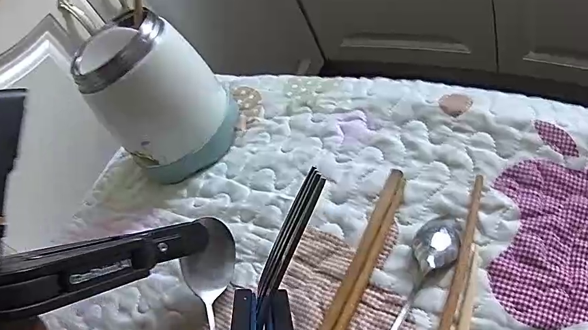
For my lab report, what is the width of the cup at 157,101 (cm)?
about 9.7 centimetres
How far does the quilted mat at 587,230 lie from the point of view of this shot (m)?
about 0.188 metres
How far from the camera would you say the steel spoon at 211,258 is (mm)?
about 266 millimetres
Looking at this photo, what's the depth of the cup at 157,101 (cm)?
about 30.6 centimetres
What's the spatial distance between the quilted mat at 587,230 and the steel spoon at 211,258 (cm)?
about 23.6 centimetres
